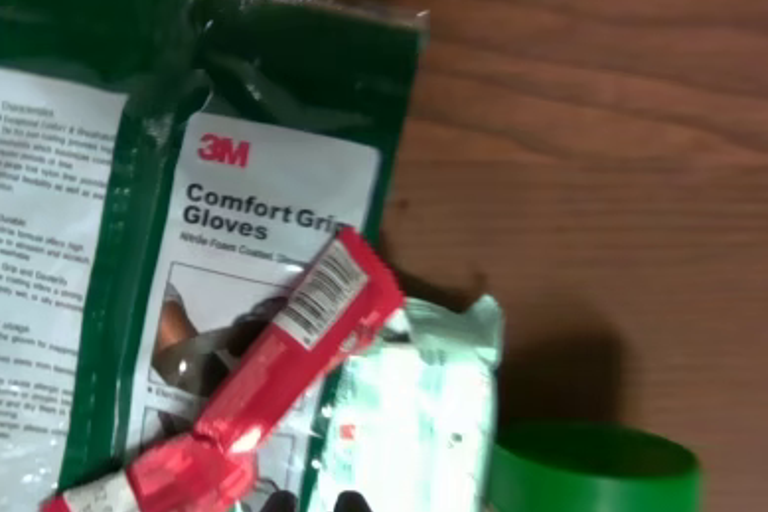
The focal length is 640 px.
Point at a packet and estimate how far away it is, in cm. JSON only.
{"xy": [415, 396], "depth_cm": 21.1}
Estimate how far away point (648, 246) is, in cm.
24.6
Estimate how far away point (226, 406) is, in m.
0.197
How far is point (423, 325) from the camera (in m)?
0.211
